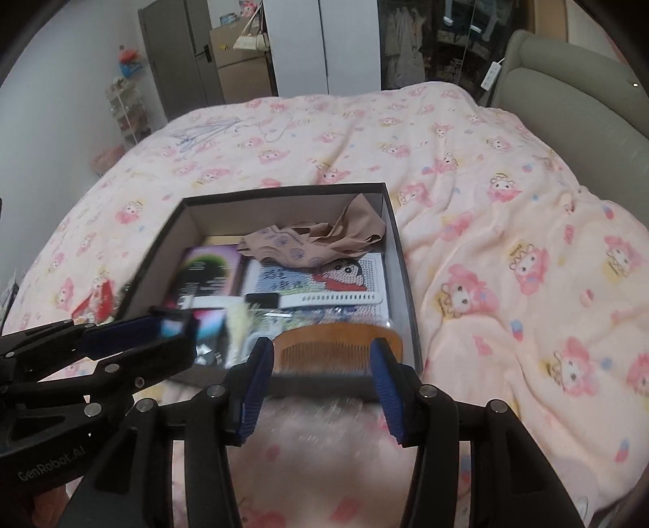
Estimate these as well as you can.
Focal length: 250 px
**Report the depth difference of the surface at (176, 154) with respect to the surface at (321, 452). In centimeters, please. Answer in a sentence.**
The surface at (176, 154) is 49.2 cm farther back.

